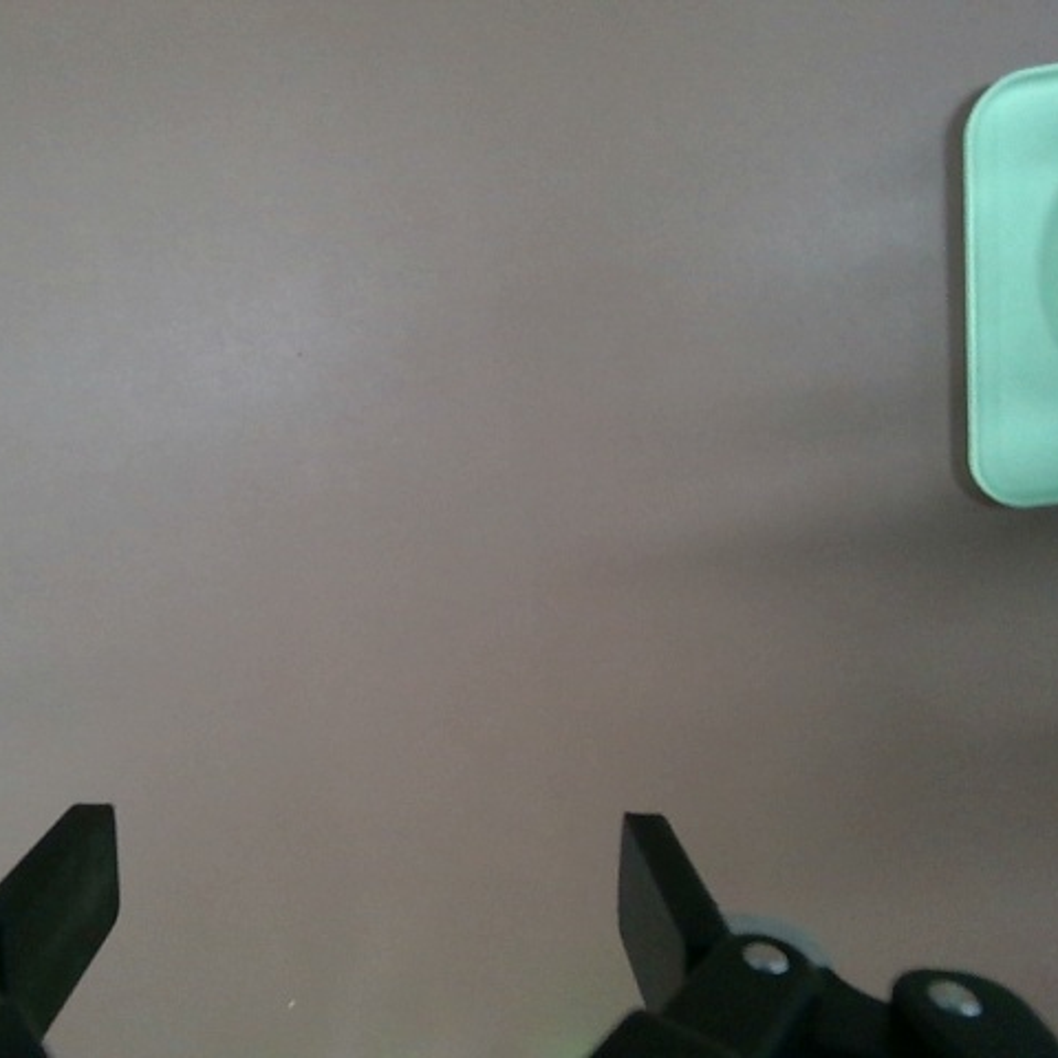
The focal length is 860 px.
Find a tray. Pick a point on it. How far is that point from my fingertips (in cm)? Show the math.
Where the fingertips would meet: at (369, 861), depth ≈ 16.4 cm
Tray: at (1037, 285), depth ≈ 53.0 cm
Ahead = object depth - fingertip depth = 53.0 - 16.4 = 36.6 cm
Right of the fingertips ≈ 39.4 cm
Down from the fingertips ≈ -22.1 cm
Distance = √(ahead² + right² + down²) = √(36.6² + 39.4² + (-22.1)²) = 58.1 cm
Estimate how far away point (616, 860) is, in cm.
62.8
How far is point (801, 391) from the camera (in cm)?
55.8
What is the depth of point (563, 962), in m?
0.65
